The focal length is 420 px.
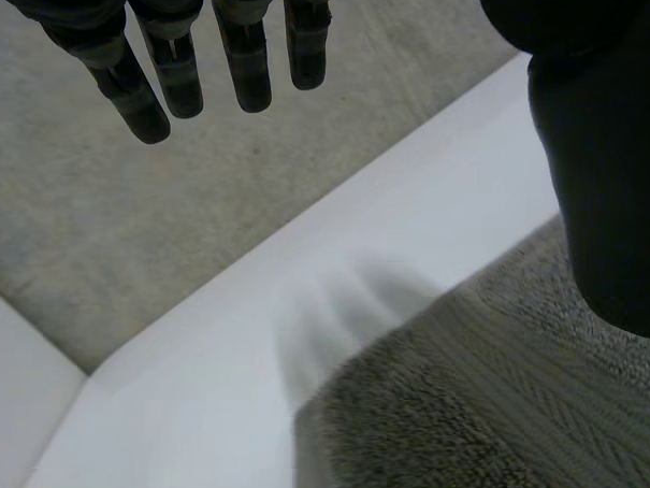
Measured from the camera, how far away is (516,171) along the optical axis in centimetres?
29.0

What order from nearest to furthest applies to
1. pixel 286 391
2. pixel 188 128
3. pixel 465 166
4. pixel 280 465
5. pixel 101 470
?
pixel 280 465 < pixel 286 391 < pixel 101 470 < pixel 465 166 < pixel 188 128

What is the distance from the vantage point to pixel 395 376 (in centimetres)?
19.3

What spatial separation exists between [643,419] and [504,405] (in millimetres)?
40

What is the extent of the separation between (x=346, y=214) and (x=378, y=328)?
8.63 inches

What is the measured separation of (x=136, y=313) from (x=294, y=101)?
13.43 inches

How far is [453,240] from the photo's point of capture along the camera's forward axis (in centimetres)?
26.4

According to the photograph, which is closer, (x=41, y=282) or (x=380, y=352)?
(x=380, y=352)

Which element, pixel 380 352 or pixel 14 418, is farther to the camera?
pixel 14 418

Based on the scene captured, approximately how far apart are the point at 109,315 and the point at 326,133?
36.7 cm

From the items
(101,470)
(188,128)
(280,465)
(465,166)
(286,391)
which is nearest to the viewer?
(280,465)

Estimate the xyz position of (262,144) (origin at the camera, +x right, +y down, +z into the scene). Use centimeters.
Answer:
(-7.8, -12.4, 52.9)

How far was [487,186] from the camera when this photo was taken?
0.981 feet

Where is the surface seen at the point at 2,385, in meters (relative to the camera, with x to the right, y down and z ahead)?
(-0.329, 0.144, 0.420)

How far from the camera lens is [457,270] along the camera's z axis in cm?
23.4

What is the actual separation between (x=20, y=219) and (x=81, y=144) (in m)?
0.117

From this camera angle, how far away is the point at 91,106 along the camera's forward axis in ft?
1.571

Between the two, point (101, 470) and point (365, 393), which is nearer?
point (365, 393)

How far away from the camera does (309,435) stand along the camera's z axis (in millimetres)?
195

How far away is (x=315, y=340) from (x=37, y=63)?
44.8 cm

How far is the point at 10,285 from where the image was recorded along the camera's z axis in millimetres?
508

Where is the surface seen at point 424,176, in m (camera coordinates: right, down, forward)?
(0.092, -0.062, 0.390)

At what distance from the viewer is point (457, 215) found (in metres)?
0.289
